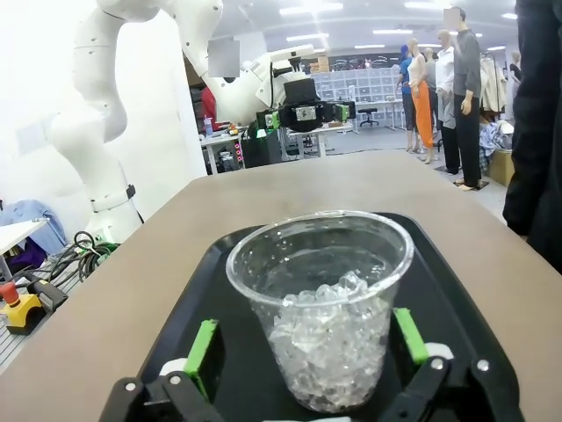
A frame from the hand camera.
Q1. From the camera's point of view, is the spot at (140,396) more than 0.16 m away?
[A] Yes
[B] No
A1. [B]

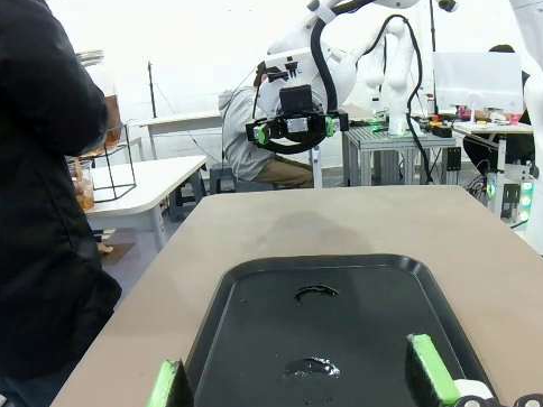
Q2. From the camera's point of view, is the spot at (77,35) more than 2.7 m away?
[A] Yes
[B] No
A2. [A]

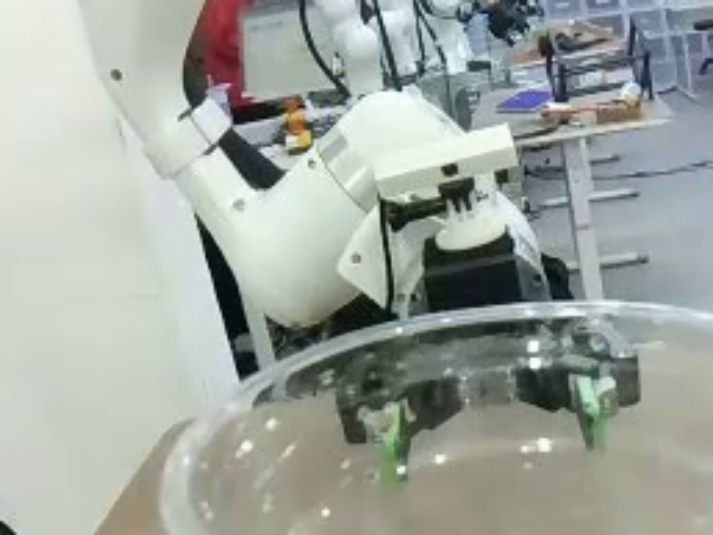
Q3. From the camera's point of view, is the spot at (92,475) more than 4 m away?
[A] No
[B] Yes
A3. [A]

